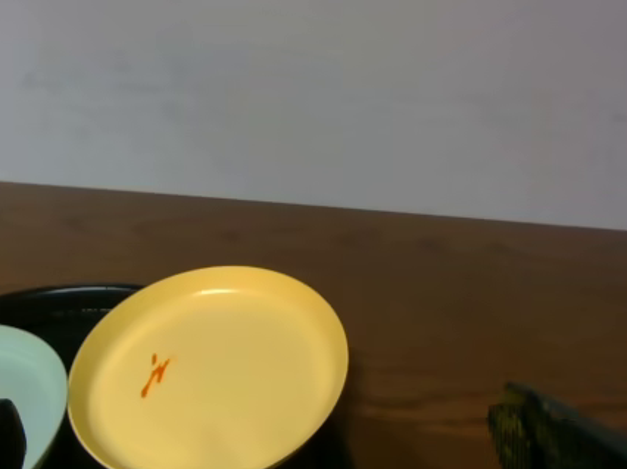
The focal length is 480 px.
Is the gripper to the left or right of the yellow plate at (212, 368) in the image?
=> right
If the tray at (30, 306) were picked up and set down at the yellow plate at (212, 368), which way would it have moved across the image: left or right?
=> right
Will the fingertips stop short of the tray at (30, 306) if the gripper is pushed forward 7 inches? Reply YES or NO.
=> YES
